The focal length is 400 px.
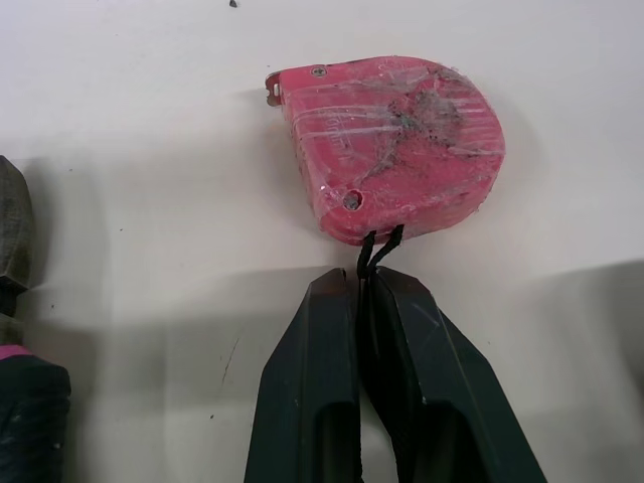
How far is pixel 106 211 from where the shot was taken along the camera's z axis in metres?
0.109

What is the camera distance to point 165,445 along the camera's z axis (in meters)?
0.082

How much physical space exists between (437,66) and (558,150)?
4.6cm

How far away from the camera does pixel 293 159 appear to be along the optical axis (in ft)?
0.383

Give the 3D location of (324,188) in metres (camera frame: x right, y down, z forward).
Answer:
(0.000, -0.014, 0.096)

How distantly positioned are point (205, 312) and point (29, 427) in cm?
3.9

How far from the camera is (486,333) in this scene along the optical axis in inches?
3.63

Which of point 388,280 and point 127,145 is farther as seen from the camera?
point 127,145

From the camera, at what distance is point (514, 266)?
0.102m

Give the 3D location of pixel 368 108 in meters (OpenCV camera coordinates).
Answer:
(0.012, -0.038, 0.107)

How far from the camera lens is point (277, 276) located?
100 millimetres

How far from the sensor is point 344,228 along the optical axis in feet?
0.313

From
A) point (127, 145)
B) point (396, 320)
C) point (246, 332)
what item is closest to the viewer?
point (396, 320)

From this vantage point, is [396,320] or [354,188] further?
[354,188]

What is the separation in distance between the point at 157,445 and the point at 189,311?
0.029 metres

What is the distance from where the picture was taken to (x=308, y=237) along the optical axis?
0.347 ft

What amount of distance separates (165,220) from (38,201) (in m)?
0.038

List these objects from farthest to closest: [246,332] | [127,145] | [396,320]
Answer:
[127,145] → [246,332] → [396,320]

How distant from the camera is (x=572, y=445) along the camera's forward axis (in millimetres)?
80

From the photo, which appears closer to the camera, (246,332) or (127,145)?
(246,332)

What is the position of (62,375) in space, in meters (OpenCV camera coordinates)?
(-0.054, 0.026, 0.081)

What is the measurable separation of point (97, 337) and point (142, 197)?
0.130ft
